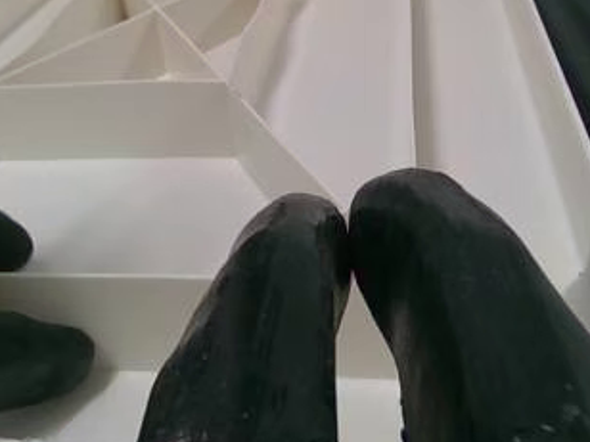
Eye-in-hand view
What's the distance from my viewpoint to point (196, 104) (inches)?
10.2 in
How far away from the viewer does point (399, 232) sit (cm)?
8.3 cm
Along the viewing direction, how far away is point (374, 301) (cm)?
8.8 cm
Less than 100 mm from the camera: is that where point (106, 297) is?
no
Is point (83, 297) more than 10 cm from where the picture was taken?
yes
